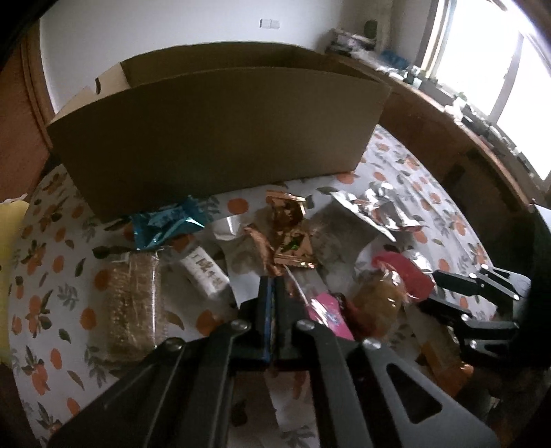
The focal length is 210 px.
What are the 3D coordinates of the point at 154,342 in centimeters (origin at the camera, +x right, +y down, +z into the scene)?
(-7.8, 7.4, 10.8)

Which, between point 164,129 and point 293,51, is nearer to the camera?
point 164,129

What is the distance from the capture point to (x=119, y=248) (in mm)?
159

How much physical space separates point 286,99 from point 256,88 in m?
0.027

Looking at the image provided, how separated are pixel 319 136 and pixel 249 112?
0.077 m

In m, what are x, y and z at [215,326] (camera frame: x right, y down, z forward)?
(-0.042, 0.070, 0.137)

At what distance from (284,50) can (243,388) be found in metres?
0.455

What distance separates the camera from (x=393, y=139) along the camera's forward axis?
1.142 feet

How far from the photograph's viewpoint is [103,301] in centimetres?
12.8

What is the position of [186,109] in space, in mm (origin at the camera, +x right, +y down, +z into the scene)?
(-60, -82, 120)

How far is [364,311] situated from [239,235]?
110 millimetres

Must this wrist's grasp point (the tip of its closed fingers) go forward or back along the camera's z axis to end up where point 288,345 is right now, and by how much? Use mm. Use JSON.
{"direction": "back", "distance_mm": 58}

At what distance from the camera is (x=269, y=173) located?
8.23 inches

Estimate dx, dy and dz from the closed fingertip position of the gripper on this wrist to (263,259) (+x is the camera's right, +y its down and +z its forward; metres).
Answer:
(-0.007, -0.012, 0.023)

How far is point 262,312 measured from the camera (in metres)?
0.087

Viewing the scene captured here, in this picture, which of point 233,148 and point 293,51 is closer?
point 233,148

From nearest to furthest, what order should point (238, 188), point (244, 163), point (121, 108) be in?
1. point (121, 108)
2. point (244, 163)
3. point (238, 188)

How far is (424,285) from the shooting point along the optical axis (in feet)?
0.465

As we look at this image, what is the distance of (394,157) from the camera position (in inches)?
11.96

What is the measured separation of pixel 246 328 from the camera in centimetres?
7.7

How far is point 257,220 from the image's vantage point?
19.2 cm

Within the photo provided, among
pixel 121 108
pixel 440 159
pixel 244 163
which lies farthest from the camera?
pixel 440 159

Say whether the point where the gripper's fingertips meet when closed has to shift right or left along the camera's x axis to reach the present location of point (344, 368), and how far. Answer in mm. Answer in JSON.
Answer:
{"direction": "right", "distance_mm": 23}

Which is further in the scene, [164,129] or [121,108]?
[164,129]

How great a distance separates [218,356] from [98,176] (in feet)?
0.546

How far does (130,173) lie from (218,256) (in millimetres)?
103

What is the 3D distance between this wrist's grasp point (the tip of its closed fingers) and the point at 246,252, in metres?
0.038
